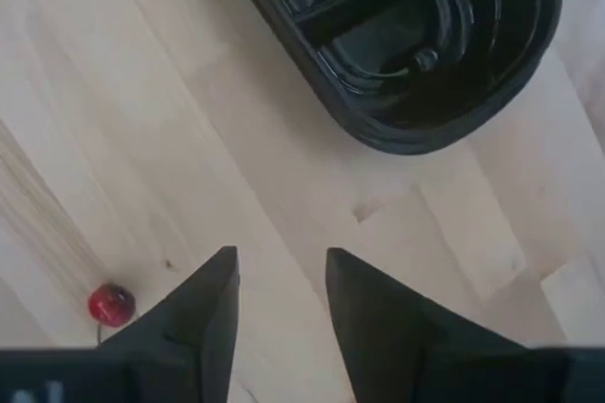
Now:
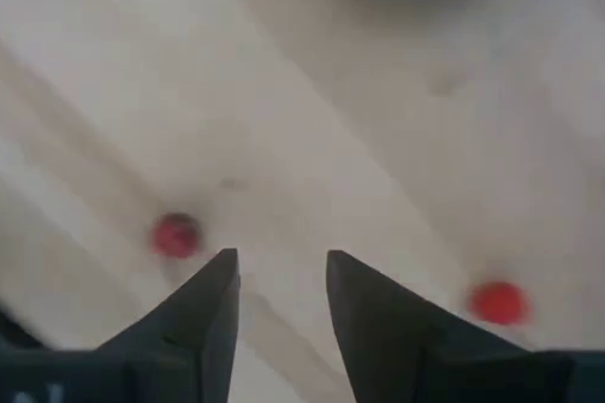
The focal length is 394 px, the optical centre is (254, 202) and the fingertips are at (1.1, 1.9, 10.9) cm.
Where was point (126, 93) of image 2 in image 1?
[93, 173]
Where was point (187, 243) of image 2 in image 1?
[119, 312]
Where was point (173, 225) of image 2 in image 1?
[111, 294]
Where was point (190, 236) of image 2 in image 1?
[124, 307]
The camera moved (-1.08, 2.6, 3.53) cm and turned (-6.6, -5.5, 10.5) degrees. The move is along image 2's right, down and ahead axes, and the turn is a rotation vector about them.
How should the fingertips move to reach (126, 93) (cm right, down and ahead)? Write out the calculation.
In image 1: (93, 173)
Lens distortion: small
Without the rotation = (93, 173) rotated by (6.6, 5.5, -10.5) degrees = (127, 155)
Disparity in y = 155 - 93 = 62 px
Pixels from centre = 155 - 202 = -47 px
Depth = (focal length * move down - pixels from centre * move ahead) / disparity = (394 * 2.6 - (-47) * 3.53) / 62 = (1024.4 - (-165.91)) / 62 = 1190.31 / 62 = 19.2 cm
Right of the camera = (x - centre x) * depth / focal length = (126 - 254) * 19.2 / 394 = -6.2 cm
Down from the camera = (y - centre y) * depth / focal length = (93 - 202) * 19.2 / 394 = -5.3 cm
Offset = (right, down, depth) - fingertips = (-6.2, -5.3, 19.2) - (1.1, 1.9, 10.9) = (-7.3, -7.2, 8.3) cm
If I closed now, would that point be between the fingertips? no
